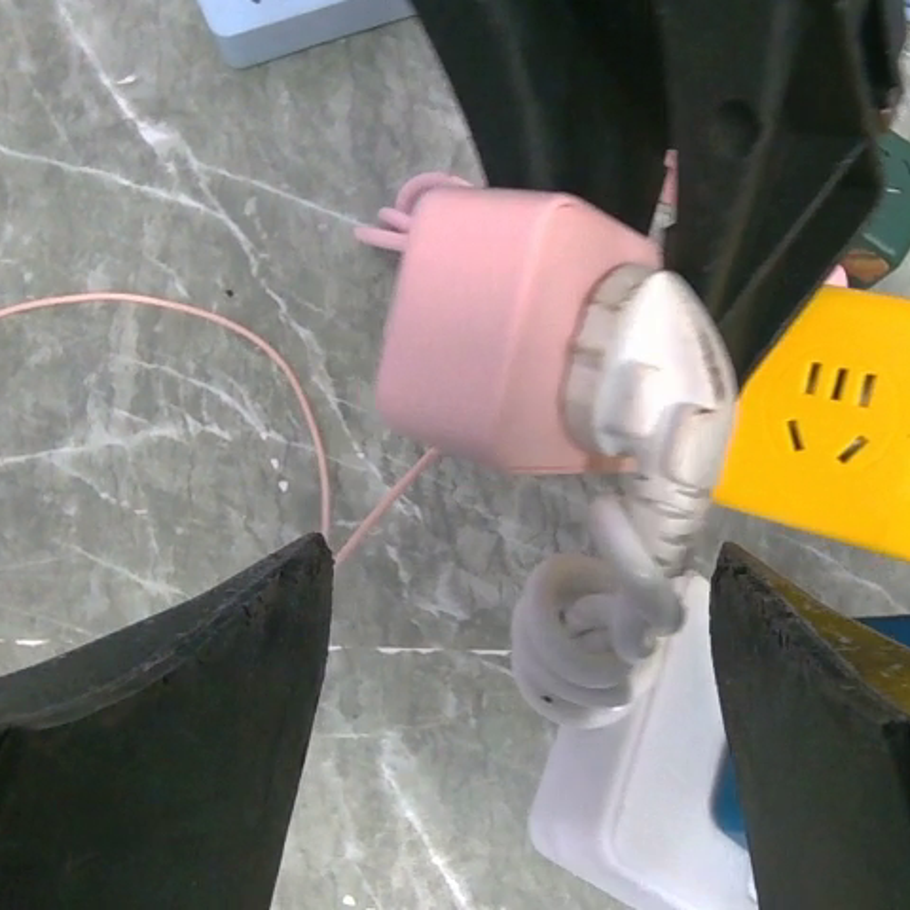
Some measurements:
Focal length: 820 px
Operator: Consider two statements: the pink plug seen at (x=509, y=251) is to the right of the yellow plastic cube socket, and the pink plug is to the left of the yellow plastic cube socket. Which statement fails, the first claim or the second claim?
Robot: The first claim.
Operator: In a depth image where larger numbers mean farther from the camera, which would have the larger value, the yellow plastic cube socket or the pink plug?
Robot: The yellow plastic cube socket.
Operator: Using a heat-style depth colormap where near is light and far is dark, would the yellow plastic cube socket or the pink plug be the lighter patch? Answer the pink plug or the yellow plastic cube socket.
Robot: The pink plug.
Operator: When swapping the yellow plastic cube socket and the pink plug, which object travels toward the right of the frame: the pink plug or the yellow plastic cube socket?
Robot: The pink plug.
